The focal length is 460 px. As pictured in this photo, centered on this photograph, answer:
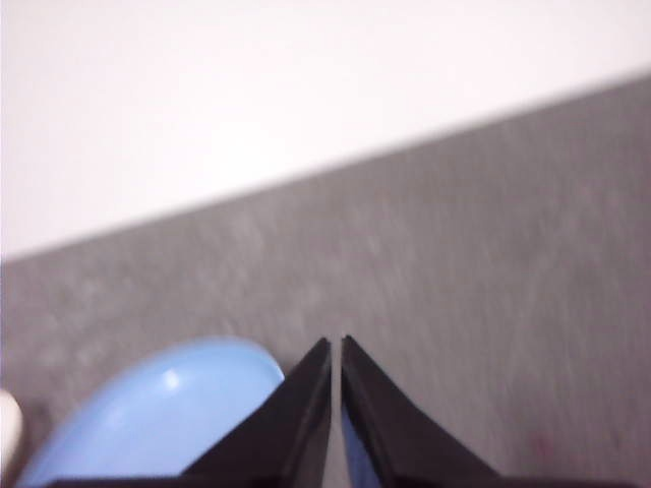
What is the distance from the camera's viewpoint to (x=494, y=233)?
17.96 inches

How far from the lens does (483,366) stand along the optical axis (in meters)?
0.32

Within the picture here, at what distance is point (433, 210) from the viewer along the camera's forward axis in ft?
1.76

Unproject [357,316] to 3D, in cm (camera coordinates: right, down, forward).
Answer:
(2.2, 6.7, 41.1)

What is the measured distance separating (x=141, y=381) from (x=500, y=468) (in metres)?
0.29

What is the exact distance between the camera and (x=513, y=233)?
44.7cm

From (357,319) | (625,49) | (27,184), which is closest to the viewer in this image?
(357,319)

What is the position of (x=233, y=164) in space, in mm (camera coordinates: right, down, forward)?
(-158, -124, 722)

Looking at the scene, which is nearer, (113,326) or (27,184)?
(113,326)

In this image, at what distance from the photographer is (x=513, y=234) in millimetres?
445

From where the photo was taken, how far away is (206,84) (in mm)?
662

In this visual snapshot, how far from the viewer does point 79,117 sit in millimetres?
691

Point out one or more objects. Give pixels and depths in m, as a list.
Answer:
- blue plate [154,417]: 0.371 m

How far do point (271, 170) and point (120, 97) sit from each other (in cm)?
24.0

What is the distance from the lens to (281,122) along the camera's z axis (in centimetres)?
68.7

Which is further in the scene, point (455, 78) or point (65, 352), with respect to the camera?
point (455, 78)

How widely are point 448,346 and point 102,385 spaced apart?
0.33m

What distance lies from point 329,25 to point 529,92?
0.30 m
